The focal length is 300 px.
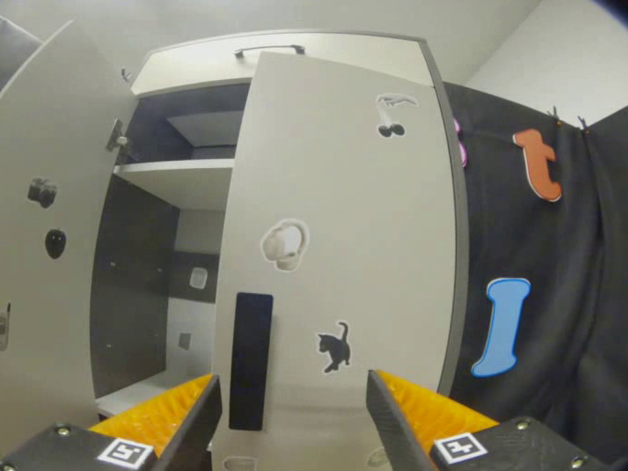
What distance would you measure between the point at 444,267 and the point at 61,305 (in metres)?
0.481

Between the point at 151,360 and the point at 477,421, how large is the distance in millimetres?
646

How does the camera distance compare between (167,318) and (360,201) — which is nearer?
(360,201)

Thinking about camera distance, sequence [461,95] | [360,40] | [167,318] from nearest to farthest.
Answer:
[360,40] → [167,318] → [461,95]

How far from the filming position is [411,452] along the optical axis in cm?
7.0

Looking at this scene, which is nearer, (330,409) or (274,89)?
(330,409)

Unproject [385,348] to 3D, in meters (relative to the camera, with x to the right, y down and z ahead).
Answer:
(0.078, 0.135, 0.290)

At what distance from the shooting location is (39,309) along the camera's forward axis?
9.06 inches

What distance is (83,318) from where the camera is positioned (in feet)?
1.030

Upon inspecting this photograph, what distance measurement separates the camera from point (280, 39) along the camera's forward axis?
40.4cm

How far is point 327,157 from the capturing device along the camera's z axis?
0.320 meters

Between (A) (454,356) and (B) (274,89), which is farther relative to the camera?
(B) (274,89)

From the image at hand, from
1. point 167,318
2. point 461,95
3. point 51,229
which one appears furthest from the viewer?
point 461,95

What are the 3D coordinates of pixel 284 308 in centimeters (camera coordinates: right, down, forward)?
(-3.0, 8.3, 28.9)

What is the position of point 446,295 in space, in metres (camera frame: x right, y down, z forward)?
(0.150, 0.073, 0.303)

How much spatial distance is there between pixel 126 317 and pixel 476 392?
34.04 inches

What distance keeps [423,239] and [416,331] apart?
11.6 centimetres

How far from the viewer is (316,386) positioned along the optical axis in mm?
276

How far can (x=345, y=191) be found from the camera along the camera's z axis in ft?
1.036

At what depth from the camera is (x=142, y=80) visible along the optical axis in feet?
1.309

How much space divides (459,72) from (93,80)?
7.317 ft

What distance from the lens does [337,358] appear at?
0.284 meters

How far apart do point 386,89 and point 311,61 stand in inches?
4.34
